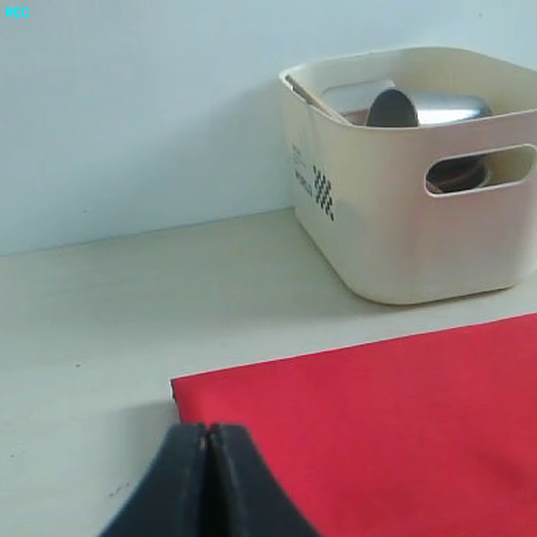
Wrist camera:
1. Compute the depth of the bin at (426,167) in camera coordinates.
The bin at (426,167) sits about 18 inches away.
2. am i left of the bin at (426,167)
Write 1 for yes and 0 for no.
1
